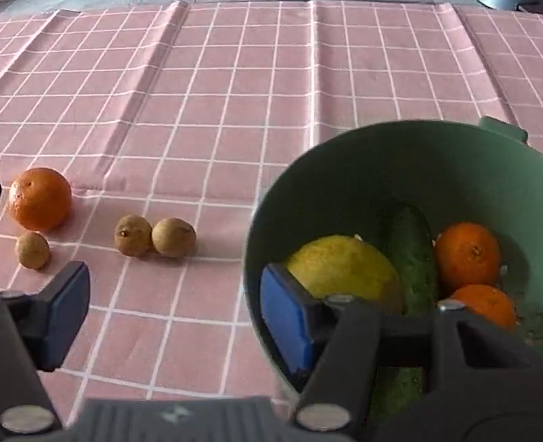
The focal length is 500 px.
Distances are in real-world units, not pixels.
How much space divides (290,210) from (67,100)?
11.83 inches

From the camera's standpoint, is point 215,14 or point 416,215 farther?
point 215,14

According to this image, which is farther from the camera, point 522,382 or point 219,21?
point 219,21

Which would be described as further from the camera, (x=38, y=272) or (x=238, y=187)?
(x=238, y=187)

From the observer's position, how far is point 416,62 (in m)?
0.47

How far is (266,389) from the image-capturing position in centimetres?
26.0

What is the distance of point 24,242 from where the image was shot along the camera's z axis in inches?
11.93

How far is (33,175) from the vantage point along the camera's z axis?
322 millimetres

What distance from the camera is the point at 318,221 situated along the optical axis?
28.3 cm

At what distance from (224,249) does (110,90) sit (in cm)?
22.9

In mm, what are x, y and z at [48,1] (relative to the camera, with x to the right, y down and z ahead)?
(-805, -801, 1601)

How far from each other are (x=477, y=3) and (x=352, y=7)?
3.837ft

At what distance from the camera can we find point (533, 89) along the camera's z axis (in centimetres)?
43.8

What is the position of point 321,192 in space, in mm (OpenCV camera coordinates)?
(28, -15, 279)

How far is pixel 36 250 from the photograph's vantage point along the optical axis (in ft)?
1.00

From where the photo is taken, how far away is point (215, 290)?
0.30m

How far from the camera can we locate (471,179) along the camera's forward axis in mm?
290

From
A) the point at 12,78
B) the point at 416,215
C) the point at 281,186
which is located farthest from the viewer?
the point at 12,78

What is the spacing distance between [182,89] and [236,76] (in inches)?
2.08

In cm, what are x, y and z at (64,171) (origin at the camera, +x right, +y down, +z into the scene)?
(-16.2, -3.7, 37.2)

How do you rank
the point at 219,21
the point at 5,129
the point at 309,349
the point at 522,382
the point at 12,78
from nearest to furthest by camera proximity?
the point at 522,382
the point at 309,349
the point at 5,129
the point at 12,78
the point at 219,21

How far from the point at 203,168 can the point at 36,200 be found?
12.6 cm

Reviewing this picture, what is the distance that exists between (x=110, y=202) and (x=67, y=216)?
3.4 cm
